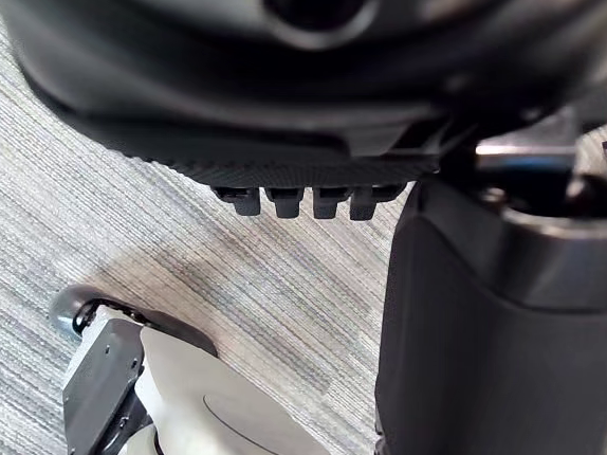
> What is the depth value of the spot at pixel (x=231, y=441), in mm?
101
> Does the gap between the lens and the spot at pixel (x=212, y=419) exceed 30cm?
no
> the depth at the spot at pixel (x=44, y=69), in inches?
1.8
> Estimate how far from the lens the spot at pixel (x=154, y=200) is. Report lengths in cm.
40.2
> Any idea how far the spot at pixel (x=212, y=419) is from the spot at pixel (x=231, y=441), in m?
0.011
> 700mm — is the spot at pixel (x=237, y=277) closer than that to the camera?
yes
